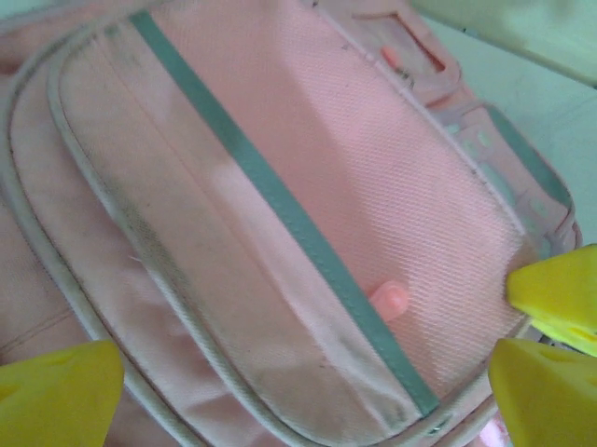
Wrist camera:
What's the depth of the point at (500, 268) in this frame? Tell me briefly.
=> It's about 17.4 cm away.
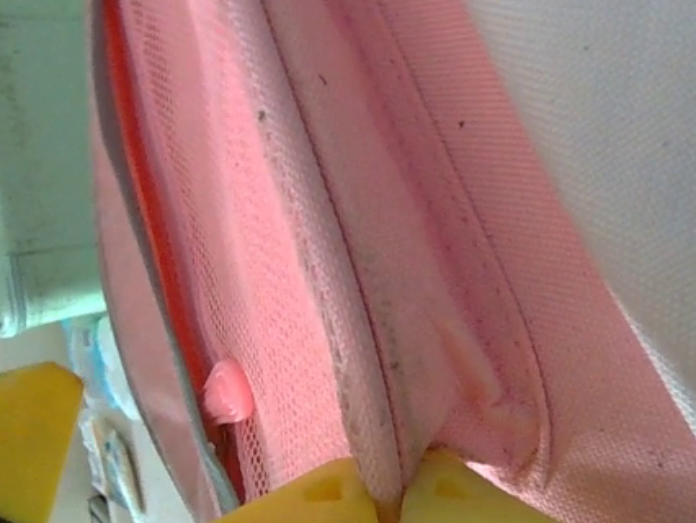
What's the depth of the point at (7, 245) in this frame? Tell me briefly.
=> It's about 42.2 cm away.
